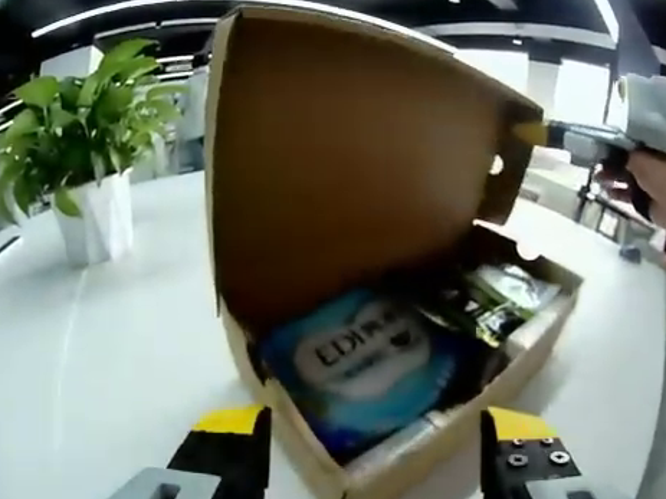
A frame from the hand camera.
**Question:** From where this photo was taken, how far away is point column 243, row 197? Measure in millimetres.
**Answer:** 174 millimetres

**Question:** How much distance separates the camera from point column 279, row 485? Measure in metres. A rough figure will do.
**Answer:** 0.15 metres

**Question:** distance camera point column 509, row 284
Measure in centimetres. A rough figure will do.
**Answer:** 25 centimetres

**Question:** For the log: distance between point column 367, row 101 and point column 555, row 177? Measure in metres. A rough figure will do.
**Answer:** 2.64 metres

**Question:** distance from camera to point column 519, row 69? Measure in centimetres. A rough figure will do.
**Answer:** 349 centimetres

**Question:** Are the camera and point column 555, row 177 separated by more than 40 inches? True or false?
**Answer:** True

